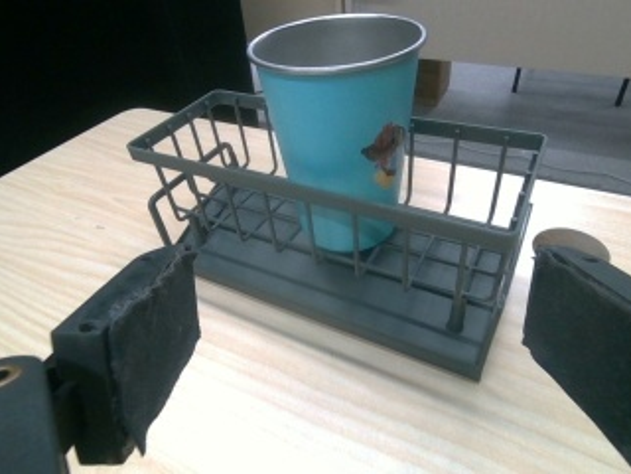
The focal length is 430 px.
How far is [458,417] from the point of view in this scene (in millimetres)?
225

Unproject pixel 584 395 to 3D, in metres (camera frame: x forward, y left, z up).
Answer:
(0.079, -0.051, -0.030)

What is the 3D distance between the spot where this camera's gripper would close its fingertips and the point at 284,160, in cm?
12.8

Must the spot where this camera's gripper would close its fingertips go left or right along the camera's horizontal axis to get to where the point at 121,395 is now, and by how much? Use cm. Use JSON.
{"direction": "left", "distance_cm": 4.0}

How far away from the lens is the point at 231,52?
1507 mm

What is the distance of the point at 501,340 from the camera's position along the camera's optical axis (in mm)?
258

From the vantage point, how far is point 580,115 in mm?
1739

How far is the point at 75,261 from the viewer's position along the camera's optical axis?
1.163ft

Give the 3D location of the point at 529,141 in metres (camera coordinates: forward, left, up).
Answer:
(0.229, -0.116, 0.052)

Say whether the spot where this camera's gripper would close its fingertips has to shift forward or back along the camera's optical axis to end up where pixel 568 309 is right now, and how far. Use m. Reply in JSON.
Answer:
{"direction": "back", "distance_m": 0.030}

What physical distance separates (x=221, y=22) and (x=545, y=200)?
1.37 m

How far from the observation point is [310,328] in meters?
0.28

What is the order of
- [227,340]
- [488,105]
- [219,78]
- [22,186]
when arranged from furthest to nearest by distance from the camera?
1. [488,105]
2. [219,78]
3. [22,186]
4. [227,340]

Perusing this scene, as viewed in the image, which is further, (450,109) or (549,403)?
(450,109)

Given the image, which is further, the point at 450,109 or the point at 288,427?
the point at 450,109

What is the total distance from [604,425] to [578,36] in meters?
1.55

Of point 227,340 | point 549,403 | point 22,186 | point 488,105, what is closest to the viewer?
point 549,403

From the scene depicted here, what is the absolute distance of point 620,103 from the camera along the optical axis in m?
1.78

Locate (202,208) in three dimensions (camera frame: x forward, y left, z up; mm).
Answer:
(317, 83, 21)

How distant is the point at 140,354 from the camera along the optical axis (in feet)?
0.24

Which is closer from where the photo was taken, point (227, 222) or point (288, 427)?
point (288, 427)

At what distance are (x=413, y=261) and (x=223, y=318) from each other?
5.21 inches

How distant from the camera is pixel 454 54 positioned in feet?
4.91

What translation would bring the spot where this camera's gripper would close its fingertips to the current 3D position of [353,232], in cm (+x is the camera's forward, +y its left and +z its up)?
(10.8, -1.0, 0.9)

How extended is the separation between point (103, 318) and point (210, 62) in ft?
5.08

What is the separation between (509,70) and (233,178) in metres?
2.31

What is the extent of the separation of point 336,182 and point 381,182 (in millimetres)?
24
